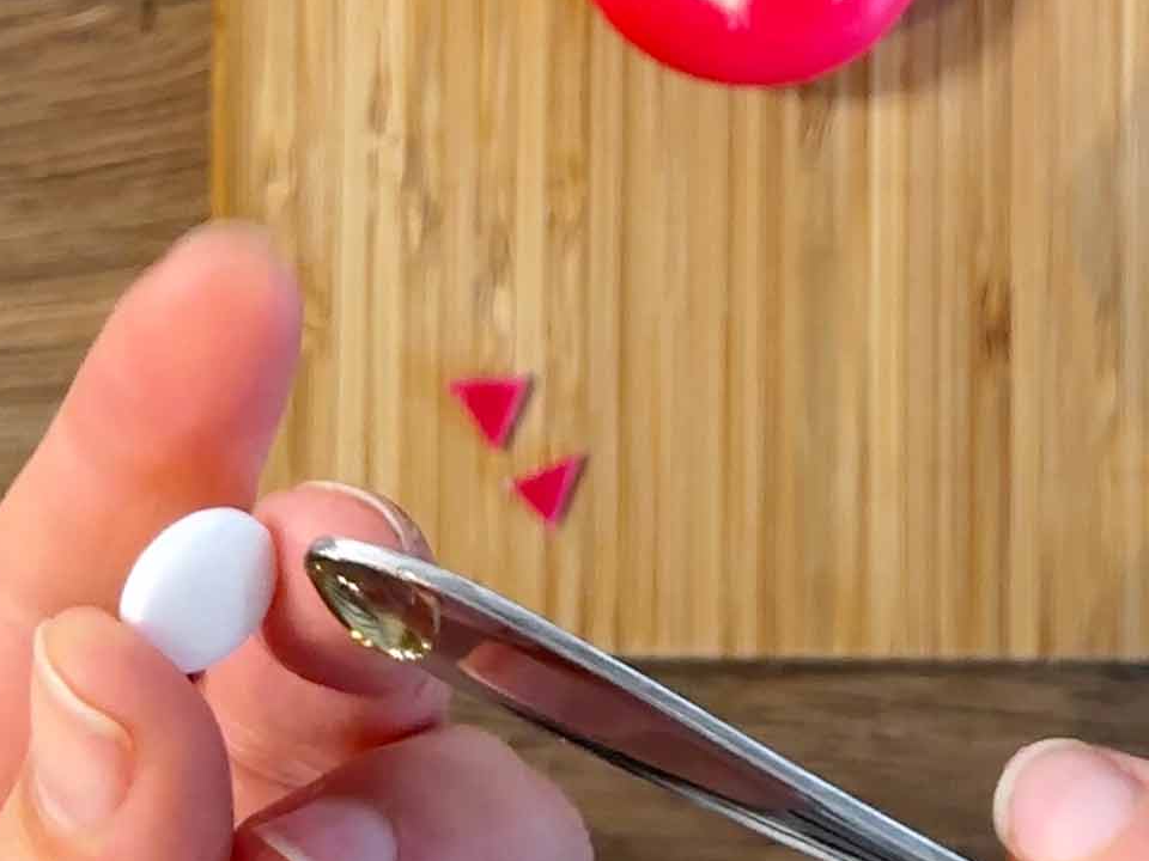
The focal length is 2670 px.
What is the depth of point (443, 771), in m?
0.303
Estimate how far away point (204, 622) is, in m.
0.265
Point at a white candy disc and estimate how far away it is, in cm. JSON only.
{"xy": [201, 587], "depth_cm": 26.5}
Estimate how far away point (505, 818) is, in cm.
30.5
